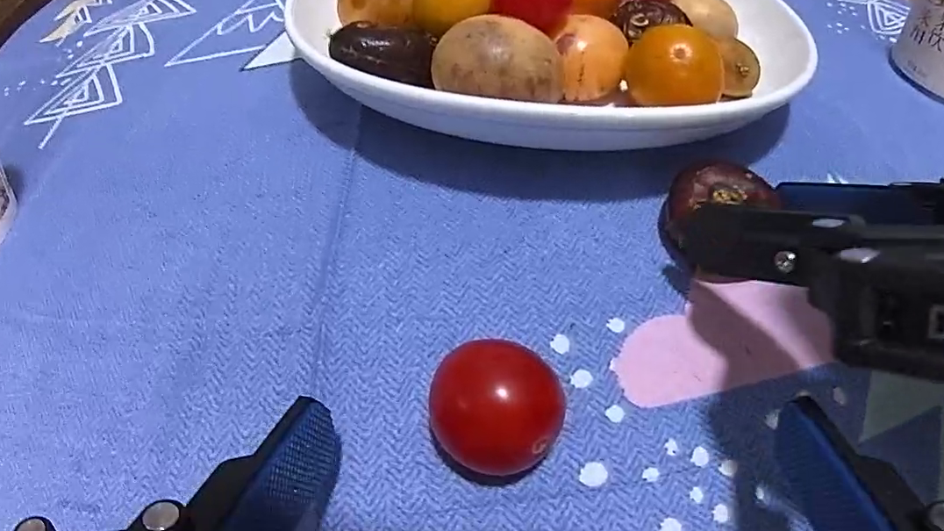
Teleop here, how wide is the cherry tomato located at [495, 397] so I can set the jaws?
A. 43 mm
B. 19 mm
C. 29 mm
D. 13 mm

C

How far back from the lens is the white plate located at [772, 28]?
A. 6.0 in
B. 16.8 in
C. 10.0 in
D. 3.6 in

C

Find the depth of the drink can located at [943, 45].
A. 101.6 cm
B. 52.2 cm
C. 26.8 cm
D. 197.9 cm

C

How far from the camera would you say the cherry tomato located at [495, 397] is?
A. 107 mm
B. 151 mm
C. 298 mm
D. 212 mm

A

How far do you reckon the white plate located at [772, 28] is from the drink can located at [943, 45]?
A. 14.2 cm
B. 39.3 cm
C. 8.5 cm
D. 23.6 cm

A

